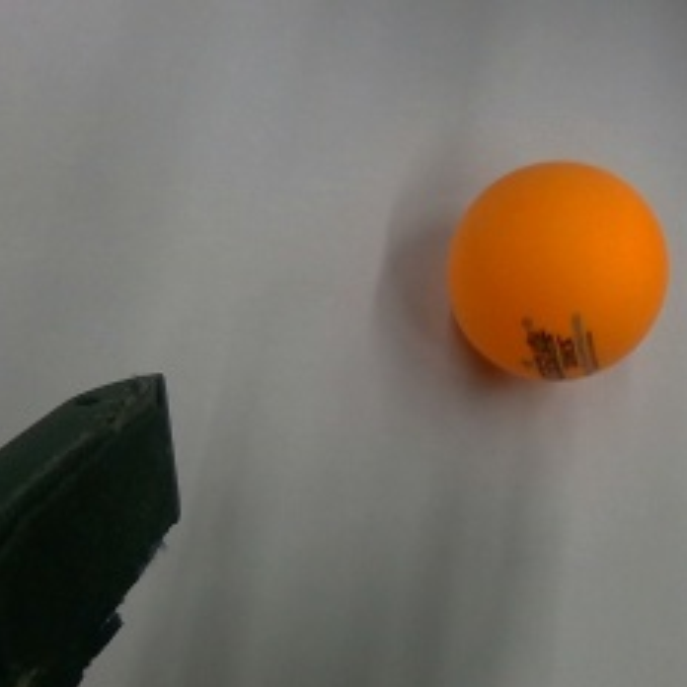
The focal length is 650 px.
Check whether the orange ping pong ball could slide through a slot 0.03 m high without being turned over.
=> no
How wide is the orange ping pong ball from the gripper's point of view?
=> About 0.037 m.
